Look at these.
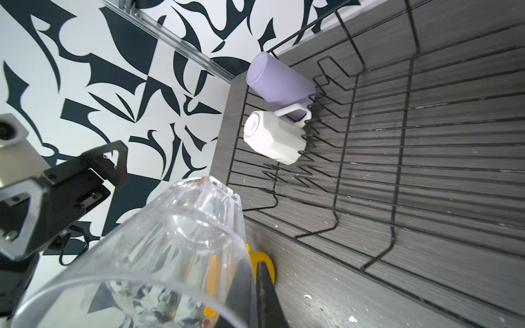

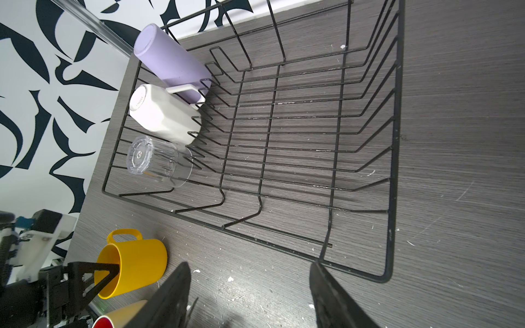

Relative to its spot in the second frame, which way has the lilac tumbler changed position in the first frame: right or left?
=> right
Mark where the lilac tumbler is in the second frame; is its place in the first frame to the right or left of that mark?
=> right
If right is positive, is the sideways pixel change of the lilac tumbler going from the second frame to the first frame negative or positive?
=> positive
